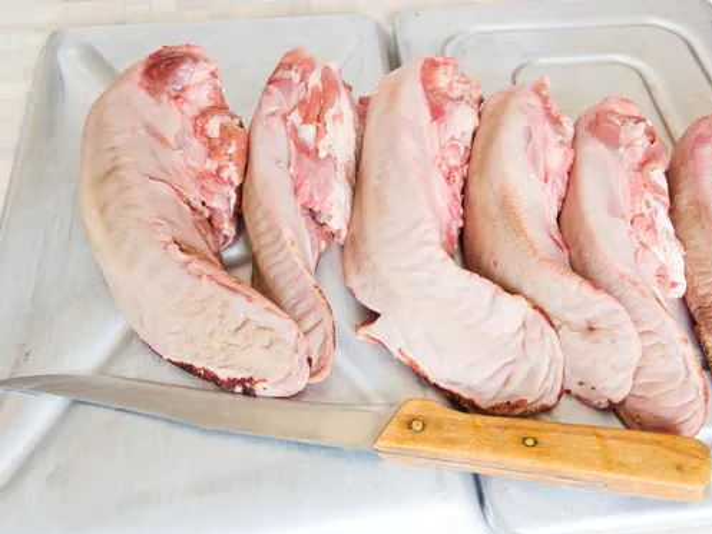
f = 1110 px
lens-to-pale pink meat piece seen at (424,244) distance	46 centimeters
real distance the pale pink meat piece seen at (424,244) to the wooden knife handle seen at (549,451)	10 centimeters
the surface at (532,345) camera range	44 centimeters
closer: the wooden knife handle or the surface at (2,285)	the wooden knife handle
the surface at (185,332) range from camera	44 centimeters
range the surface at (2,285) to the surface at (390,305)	18 centimeters
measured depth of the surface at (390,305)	46 centimeters
